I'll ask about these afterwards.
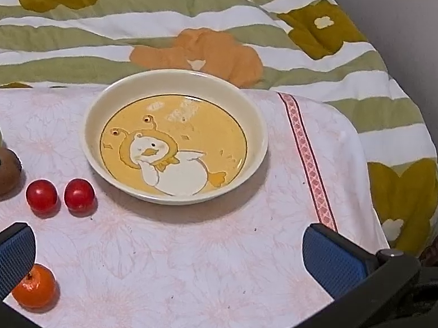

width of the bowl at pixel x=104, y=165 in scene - 195 millimetres
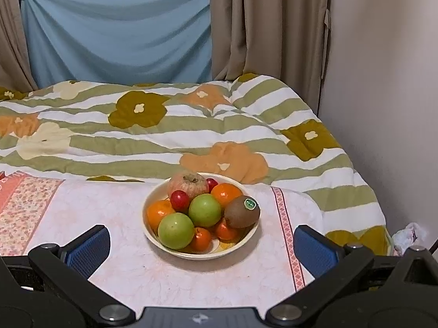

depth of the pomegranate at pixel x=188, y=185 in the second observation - 477 millimetres
